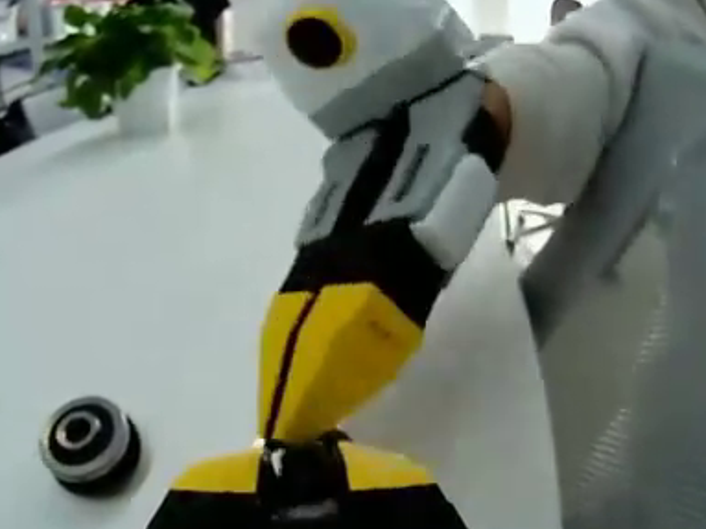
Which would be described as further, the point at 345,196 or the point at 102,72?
the point at 102,72

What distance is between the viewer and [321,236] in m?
0.136

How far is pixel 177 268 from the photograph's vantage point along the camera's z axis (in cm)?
25.1

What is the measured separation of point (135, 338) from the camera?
189mm

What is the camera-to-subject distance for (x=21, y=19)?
1.313m

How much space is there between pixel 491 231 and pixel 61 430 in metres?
0.310

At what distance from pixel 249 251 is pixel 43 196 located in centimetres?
37.3

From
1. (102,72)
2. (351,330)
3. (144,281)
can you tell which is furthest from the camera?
(102,72)

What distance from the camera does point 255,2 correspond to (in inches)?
163.81

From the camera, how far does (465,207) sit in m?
0.109

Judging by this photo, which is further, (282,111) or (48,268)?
(282,111)

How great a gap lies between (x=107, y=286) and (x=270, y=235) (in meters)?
0.127

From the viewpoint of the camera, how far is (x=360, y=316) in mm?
100

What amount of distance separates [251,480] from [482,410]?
11.1 cm

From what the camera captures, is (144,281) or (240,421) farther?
(144,281)

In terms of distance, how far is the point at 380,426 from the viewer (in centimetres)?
15.2

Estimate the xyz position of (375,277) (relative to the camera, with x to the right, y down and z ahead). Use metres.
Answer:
(0.006, 0.003, 0.105)

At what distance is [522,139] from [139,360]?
0.715 ft

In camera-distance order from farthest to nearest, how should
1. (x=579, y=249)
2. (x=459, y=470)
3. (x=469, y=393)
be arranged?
(x=579, y=249), (x=469, y=393), (x=459, y=470)

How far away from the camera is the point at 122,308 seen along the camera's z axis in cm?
21.0

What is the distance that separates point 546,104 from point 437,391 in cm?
14.6

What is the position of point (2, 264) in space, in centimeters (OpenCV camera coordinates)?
(-31.8, -0.2, 25.2)

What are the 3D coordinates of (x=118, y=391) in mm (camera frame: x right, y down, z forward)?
(-110, 62, 156)
